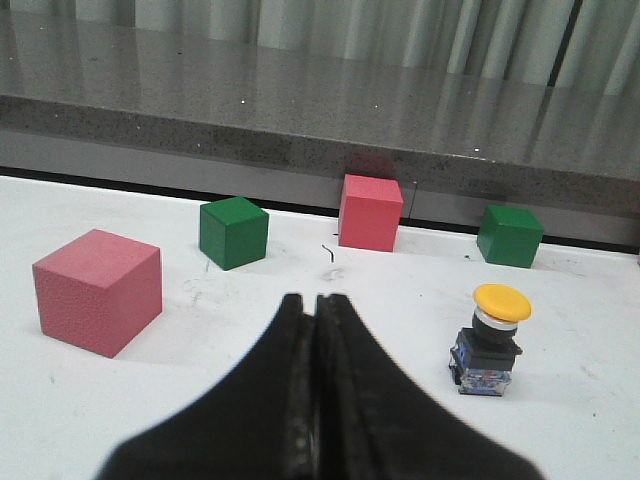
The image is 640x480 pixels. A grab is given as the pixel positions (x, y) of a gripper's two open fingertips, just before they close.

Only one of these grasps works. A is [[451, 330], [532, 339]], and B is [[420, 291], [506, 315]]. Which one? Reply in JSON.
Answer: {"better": "A", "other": "slips"}

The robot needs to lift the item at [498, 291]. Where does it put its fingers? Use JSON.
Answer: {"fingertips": [[451, 329], [531, 337]]}

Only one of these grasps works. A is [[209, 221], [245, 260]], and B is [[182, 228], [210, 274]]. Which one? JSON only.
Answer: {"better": "A", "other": "slips"}

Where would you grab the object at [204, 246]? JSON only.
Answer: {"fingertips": [[187, 235], [277, 240]]}

